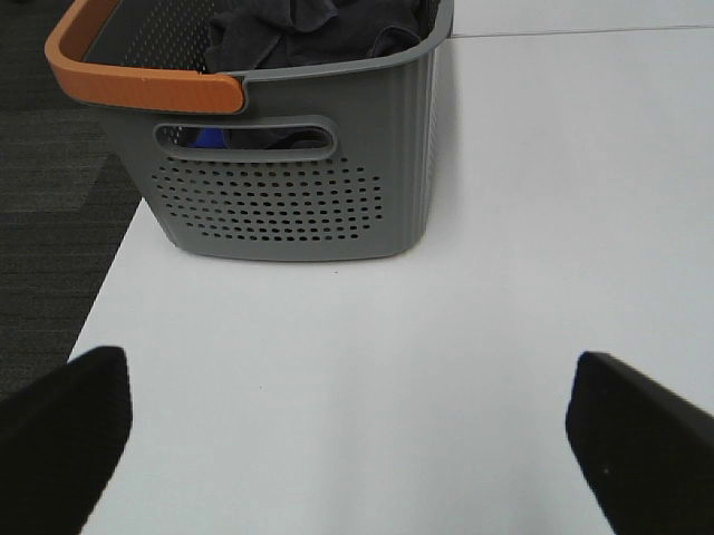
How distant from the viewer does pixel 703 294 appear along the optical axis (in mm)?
388

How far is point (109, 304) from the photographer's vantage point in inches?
17.46

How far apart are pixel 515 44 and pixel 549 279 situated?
0.311m

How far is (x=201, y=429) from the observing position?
367 mm

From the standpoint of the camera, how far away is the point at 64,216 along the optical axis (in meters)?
1.513

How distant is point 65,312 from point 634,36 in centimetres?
127.1

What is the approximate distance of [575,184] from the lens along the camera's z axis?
0.465 meters

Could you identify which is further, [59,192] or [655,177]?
[59,192]

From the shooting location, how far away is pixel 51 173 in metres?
1.634

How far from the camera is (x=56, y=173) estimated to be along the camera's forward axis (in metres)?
1.632

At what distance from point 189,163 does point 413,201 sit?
0.504 feet

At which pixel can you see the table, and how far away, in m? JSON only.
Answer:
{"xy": [335, 368], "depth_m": 0.385}

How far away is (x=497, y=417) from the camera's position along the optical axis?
35.0cm

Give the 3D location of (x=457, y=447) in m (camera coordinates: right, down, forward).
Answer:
(0.063, 0.126, 0.341)

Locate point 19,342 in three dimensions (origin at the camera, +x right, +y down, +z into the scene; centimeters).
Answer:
(-76.5, 22.7, 126.8)

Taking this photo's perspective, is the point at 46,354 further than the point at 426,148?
Yes

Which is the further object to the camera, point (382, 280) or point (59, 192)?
point (59, 192)

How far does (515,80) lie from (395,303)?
29.0 centimetres
